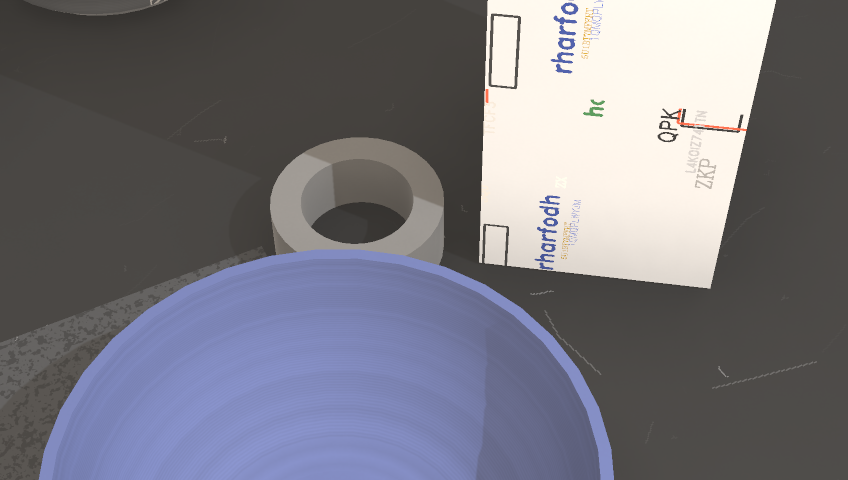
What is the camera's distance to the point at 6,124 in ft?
1.54

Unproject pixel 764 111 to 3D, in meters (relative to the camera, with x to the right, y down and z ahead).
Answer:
(0.107, -0.041, 0.470)

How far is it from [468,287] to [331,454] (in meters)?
0.06

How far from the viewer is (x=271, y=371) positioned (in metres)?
0.39

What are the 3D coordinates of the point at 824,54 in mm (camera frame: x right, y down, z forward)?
(131, -61, 487)

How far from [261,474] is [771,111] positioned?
7.95 inches

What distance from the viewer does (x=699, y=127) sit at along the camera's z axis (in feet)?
1.23

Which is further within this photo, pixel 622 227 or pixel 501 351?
pixel 622 227

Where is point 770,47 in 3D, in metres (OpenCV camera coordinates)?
(0.114, -0.063, 0.489)

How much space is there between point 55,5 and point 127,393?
180 mm

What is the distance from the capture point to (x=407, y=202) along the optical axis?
43.5 cm

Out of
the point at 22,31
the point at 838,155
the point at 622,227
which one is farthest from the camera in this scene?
the point at 22,31

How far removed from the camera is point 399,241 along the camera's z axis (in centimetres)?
41.3

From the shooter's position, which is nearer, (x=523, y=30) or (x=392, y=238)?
(x=523, y=30)

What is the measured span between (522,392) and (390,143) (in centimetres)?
10.1

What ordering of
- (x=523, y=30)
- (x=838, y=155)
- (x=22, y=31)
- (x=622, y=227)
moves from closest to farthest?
(x=523, y=30), (x=622, y=227), (x=838, y=155), (x=22, y=31)

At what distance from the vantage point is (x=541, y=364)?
0.36 m

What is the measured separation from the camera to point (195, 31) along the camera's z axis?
19.52 inches

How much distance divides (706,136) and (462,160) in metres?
0.10

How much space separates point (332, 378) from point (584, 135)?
0.298 feet

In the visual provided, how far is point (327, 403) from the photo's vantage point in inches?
15.30

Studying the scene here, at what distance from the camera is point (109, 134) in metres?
0.47
